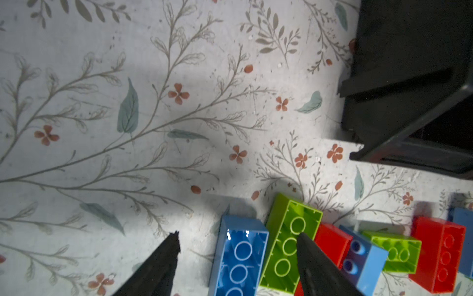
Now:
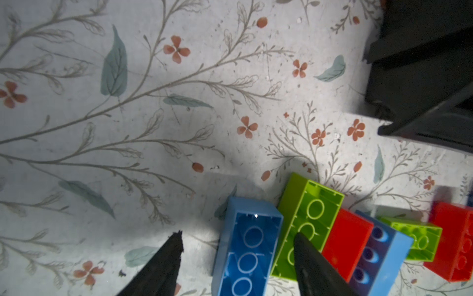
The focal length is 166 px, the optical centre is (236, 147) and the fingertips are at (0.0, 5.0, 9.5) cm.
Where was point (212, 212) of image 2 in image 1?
[208, 228]
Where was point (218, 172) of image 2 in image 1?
[213, 193]
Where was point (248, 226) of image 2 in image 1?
[238, 241]
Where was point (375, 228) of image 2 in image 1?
[353, 242]
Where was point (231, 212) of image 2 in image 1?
[223, 228]
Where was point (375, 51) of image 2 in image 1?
[346, 88]
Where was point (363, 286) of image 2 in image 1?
out of view
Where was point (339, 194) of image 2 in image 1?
[318, 211]
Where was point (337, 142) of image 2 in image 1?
[318, 165]
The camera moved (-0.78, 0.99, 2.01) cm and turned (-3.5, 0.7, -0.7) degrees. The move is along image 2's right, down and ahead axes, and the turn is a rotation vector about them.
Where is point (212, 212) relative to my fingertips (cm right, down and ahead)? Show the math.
Same point in image 1: (208, 228)
Lens distortion: small
Without the rotation = (208, 228) rotated by (3.5, -0.7, 0.7) degrees = (206, 216)
Parallax in x = 206 - 212 = -6 px, too small to triangulate
Estimated depth ≈ 11.7 cm
Right of the camera ≈ -1.7 cm
Down from the camera ≈ 4.3 cm
Offset = (right, down, depth) - fingertips = (-1.7, 4.3, 11.7) - (0.0, 5.0, 9.5) = (-1.7, -0.7, 2.2) cm
Between the fingers? no
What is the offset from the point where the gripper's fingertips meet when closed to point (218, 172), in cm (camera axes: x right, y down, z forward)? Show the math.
Same point in image 1: (213, 193)
Lens distortion: small, but non-square pixels can throw off triangulation
Estimated depth ≈ 11.4 cm
Right of the camera = (x - centre x) · depth / focal length = (218 - 236) · 11.4 / 166 = -1.2 cm
Down from the camera = (y - centre y) · depth / focal length = (172 - 147) · 11.4 / 166 = 1.7 cm
Offset = (right, down, depth) - fingertips = (-1.2, 1.7, 11.4) - (0.0, 5.0, 9.5) = (-1.2, -3.3, 1.9) cm
Between the fingers? no
